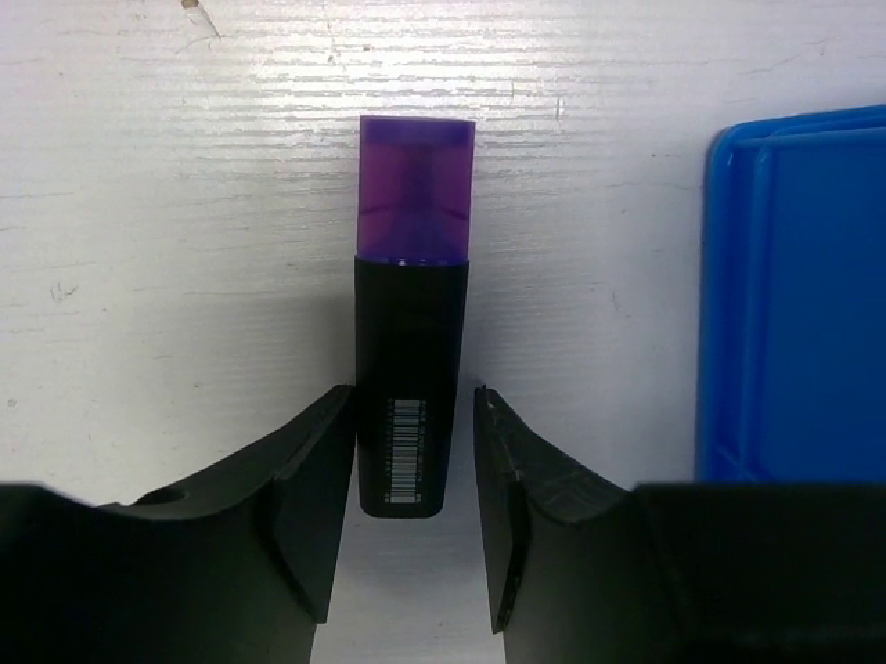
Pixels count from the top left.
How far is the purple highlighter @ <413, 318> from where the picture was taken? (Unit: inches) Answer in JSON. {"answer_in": 5.1}
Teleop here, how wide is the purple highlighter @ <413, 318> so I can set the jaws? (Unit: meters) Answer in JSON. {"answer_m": 0.027}
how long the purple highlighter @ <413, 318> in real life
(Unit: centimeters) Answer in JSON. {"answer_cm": 10.2}
